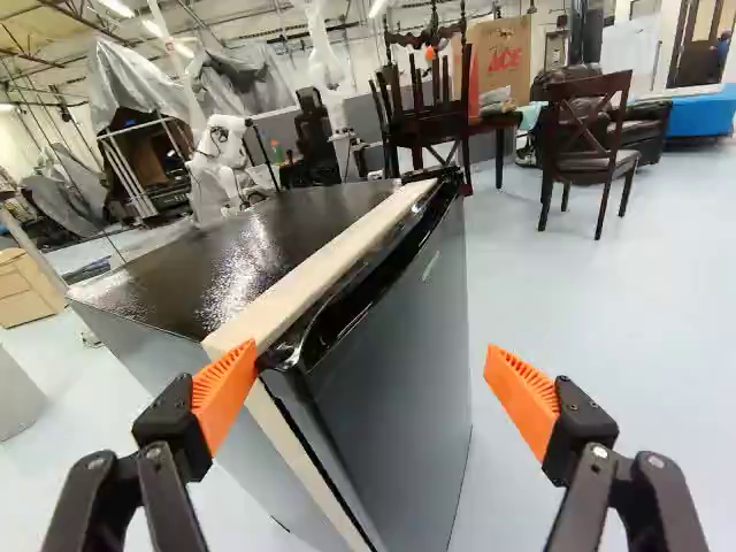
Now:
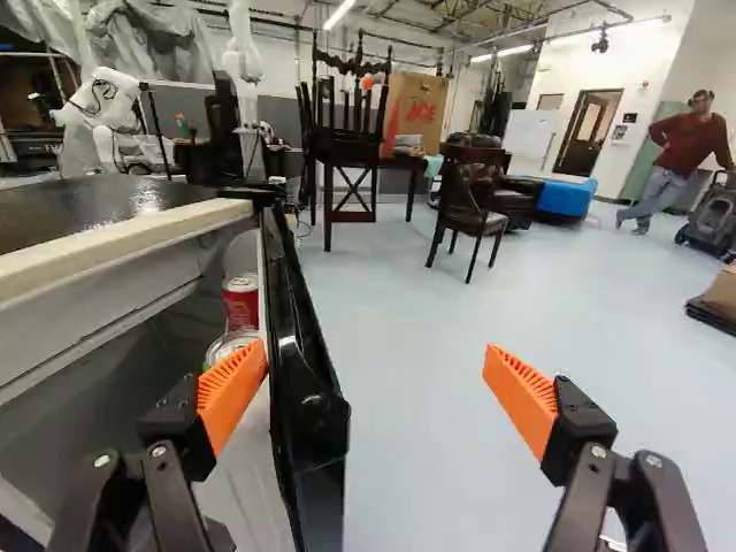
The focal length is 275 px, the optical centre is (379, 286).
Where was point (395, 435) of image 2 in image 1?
hidden
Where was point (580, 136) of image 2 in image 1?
[695, 36]
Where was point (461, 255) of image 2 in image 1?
[582, 210]
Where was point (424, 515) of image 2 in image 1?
hidden
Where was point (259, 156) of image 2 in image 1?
[352, 157]
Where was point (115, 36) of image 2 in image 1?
[208, 87]
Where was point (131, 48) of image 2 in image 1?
[223, 94]
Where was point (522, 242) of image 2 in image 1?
[653, 179]
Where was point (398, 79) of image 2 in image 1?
[474, 34]
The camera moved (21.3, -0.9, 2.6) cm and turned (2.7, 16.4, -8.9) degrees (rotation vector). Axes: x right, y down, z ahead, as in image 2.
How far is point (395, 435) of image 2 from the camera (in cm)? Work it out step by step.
Match in image 1: hidden, so can't triangulate
Depth ~ 96.7 cm
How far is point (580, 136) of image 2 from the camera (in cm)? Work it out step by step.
Match in image 1: (695, 36)
Lens distortion: too large to triangulate
Depth ~ 630.6 cm
